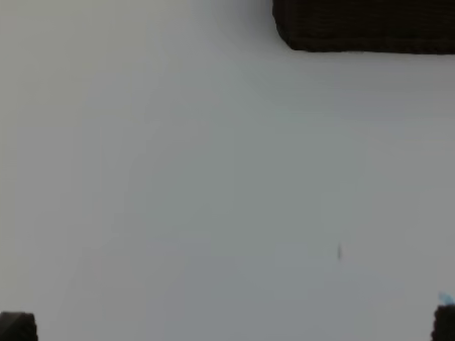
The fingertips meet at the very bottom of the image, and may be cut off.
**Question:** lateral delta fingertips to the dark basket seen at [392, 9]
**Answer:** 14 cm right

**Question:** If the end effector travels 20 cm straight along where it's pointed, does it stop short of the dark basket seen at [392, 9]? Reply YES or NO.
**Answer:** YES

